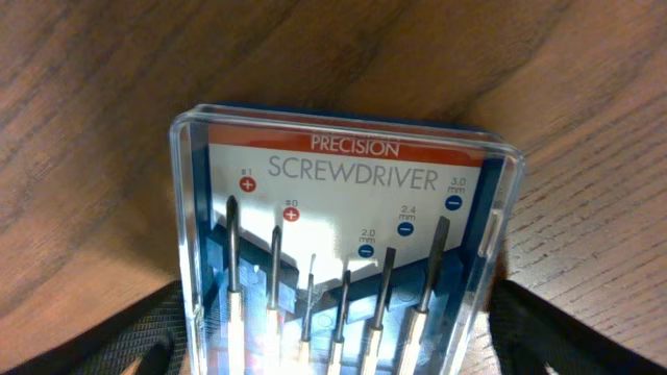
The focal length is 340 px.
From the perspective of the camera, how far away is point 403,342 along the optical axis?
9.6 cm

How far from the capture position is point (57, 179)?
0.091 metres

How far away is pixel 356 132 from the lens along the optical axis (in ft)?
0.246

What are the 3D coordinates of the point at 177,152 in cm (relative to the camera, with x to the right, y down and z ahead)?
(-3.6, -0.8, 7.9)

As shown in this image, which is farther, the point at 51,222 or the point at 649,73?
the point at 51,222

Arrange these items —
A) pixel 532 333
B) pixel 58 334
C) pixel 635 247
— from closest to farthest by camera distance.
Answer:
pixel 532 333 → pixel 635 247 → pixel 58 334

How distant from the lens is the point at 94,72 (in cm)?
8.0

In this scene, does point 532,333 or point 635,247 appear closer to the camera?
point 532,333

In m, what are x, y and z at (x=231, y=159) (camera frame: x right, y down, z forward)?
(-0.023, -0.006, 0.079)

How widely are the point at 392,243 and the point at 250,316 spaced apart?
4.5 cm

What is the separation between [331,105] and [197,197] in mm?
39

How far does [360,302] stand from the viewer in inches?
3.56

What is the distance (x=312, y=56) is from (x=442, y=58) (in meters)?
0.029

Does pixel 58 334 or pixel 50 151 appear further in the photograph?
pixel 58 334

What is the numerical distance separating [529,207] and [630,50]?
0.129 ft

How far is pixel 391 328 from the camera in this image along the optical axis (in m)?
0.094

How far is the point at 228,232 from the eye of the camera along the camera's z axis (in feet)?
0.277

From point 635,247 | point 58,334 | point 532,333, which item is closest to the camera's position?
point 532,333

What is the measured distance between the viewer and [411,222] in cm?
8.3

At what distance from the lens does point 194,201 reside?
0.081 metres

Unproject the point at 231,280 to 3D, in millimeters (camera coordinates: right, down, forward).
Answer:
(-26, 25, 88)

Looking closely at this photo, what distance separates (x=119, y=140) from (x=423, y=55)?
0.253 ft

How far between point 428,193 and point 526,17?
42mm
